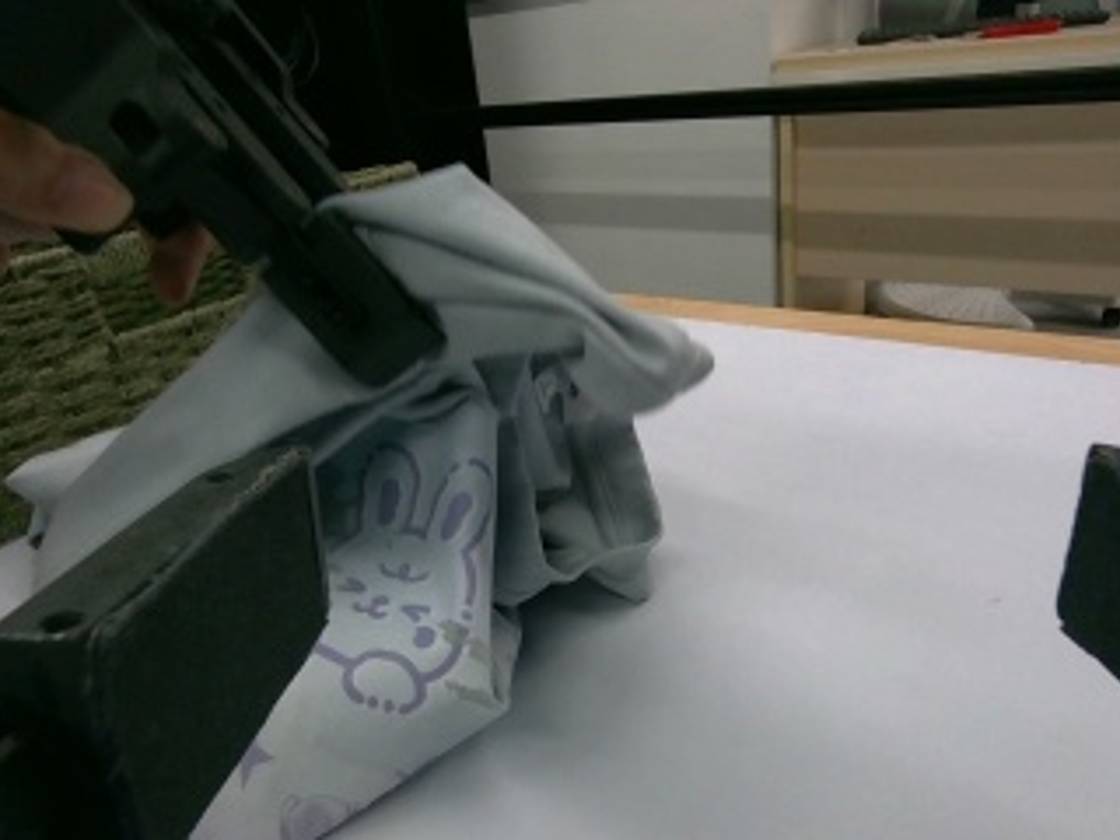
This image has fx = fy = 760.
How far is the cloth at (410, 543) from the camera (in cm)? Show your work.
Physical span ≈ 12.7 cm
Opposite edges: (232, 327), (513, 667)
Span in pixels = √((513 − 232)² + (667 − 327)²) = 441 px
Distance = focal length × physical span ÷ span in pixels = 760 × 12.7 ÷ 441 = 21.9 cm
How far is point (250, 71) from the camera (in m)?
0.202
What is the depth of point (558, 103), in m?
1.355
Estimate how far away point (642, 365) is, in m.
0.184
